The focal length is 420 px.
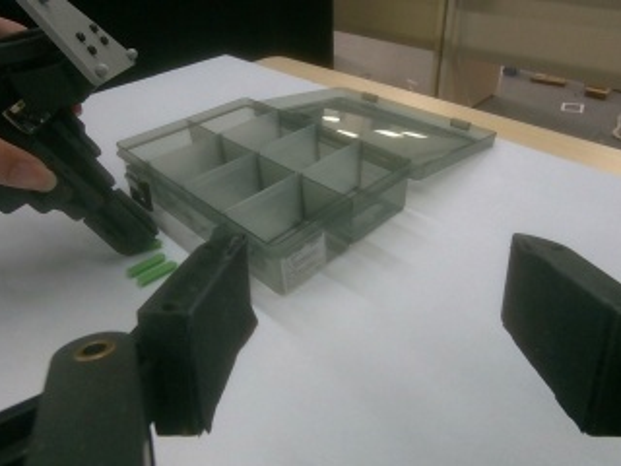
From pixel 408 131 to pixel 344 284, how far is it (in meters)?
0.21

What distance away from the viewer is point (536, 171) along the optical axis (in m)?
0.35

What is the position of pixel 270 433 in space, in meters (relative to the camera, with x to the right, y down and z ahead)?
(-0.018, 0.091, 0.192)

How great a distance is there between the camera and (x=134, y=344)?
0.223 ft

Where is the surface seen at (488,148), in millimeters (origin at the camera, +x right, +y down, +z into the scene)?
(165, -78, 381)

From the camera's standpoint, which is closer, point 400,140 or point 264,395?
point 264,395

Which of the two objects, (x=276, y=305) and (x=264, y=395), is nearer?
(x=264, y=395)

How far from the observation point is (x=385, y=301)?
247mm

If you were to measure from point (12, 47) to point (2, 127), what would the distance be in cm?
4.2

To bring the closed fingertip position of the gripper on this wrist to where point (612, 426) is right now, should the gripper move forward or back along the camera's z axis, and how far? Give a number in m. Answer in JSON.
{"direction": "back", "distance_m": 0.042}

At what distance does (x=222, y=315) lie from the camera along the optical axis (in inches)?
3.17

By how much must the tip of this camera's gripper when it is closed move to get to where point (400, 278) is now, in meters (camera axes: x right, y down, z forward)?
(0.040, 0.022, 0.150)

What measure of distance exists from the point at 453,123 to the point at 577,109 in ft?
6.53

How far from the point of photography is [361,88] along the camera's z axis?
0.58 m

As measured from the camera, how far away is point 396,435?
0.19m

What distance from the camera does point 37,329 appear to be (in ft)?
0.82

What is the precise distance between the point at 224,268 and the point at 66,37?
0.20 m

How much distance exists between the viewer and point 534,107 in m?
1.99

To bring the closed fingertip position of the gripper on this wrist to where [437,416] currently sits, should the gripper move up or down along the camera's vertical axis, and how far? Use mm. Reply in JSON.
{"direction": "down", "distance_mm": 79}

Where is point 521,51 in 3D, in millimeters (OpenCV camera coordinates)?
(769, -663, 1480)

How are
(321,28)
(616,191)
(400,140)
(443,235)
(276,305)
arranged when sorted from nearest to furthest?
(276,305) → (443,235) → (616,191) → (400,140) → (321,28)

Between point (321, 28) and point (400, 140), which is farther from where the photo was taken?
point (321, 28)

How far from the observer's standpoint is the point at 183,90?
1.793ft

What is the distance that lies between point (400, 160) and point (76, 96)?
0.20 meters

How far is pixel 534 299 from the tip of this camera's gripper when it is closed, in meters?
0.04

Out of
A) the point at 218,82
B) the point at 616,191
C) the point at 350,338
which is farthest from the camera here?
the point at 218,82

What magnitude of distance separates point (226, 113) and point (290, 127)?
6.2 cm
